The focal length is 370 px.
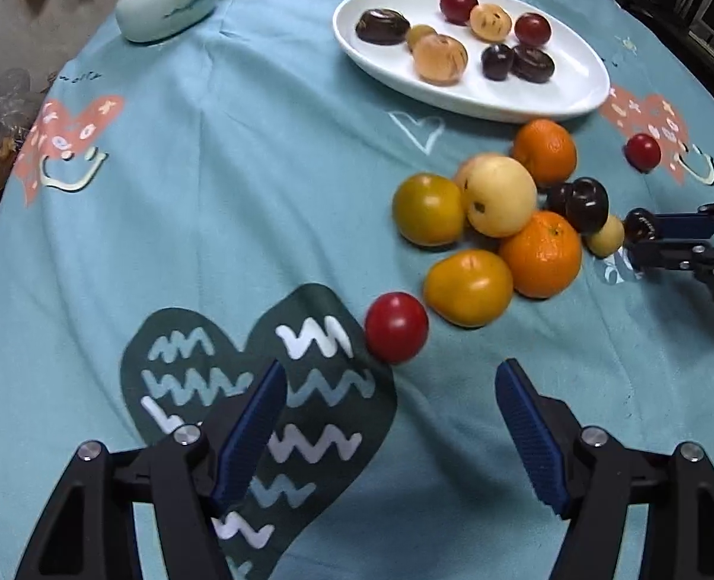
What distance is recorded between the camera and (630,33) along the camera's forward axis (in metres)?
0.32

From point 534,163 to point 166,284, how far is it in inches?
9.00

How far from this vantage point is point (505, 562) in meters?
0.13

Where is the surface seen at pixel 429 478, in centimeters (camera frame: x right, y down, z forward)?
(3.1, 8.7, 14.9)

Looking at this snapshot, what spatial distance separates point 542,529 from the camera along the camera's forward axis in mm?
134

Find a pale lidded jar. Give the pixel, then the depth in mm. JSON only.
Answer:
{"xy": [164, 4], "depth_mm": 263}

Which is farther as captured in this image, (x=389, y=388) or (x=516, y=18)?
(x=516, y=18)

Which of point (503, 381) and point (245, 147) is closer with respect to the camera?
point (503, 381)

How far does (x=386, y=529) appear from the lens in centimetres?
14.0

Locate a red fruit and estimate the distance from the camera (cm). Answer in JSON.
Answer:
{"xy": [397, 327], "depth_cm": 15.6}

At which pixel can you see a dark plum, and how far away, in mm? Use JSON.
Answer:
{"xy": [640, 224], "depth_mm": 177}

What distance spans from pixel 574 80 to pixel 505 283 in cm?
24.9

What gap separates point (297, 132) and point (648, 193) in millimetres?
277

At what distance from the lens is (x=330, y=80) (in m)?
0.25

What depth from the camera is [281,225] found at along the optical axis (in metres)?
0.20

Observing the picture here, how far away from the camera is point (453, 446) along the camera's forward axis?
0.15 m

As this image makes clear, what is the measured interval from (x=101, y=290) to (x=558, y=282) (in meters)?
0.26

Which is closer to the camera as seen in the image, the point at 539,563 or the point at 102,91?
the point at 539,563

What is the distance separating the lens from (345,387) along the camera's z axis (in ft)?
0.55

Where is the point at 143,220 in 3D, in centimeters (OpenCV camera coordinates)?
(-13.8, -4.2, 20.3)

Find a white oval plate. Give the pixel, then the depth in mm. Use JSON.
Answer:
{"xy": [579, 88], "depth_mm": 246}
